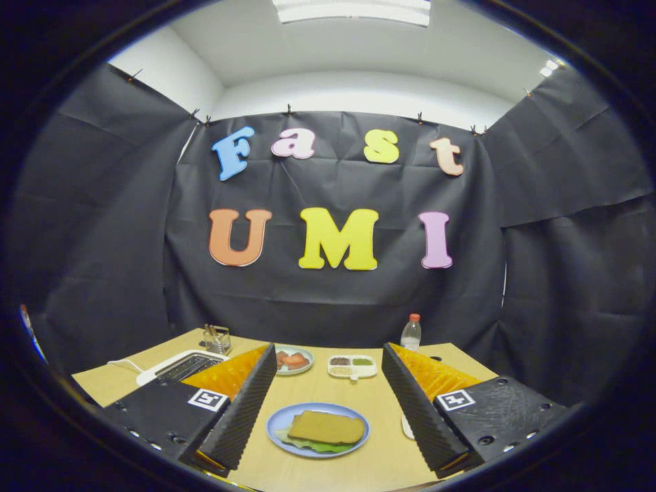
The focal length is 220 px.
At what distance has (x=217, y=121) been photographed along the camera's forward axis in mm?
1065

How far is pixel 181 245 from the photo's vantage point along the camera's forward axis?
0.901 metres

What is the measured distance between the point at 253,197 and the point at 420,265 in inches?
34.68

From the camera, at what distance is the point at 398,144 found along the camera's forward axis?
104.3 cm

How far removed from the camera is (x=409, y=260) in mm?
969

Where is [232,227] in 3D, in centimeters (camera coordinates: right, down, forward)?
(-45.8, -10.5, 98.6)

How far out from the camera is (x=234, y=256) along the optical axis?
3.165ft

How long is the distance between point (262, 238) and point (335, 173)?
50.2 cm

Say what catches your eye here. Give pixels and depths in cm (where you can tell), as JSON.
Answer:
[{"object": "blue plate", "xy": [277, 419]}, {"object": "small metal rack", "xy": [216, 338], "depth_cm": 59.8}, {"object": "red cap", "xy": [415, 318], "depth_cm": 61.1}]

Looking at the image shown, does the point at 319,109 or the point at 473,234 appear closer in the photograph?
the point at 473,234

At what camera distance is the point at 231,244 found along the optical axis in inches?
38.31

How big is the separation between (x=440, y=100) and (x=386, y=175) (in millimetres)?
912

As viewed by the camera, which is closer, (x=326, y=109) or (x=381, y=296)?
(x=381, y=296)

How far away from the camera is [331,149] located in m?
1.041

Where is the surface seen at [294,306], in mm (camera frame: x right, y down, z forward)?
(-152, 307, 940)

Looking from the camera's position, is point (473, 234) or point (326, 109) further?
point (326, 109)

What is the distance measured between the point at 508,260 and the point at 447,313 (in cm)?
46.0

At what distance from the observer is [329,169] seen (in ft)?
3.372
